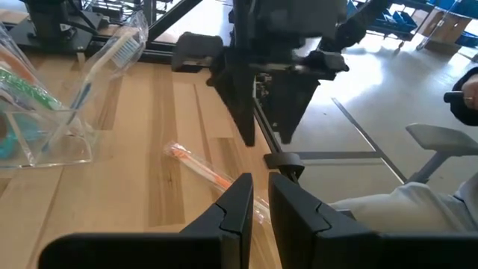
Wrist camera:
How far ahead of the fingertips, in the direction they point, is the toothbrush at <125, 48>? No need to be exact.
13 cm
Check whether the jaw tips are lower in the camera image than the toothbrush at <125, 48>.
yes
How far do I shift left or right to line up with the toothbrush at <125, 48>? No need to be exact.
left: 11 cm
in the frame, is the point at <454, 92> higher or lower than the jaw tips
higher
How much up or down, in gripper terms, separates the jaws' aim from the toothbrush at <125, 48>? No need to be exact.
up: 6 cm
